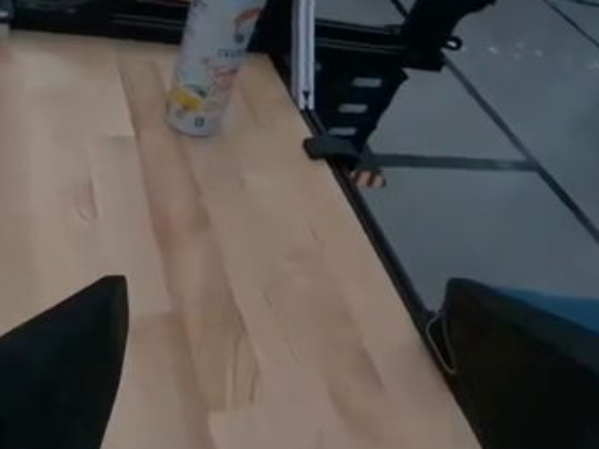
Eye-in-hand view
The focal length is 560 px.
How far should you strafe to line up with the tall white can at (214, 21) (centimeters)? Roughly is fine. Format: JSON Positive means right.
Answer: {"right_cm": -4}
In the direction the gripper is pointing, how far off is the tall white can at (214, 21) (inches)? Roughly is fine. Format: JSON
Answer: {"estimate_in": 15}
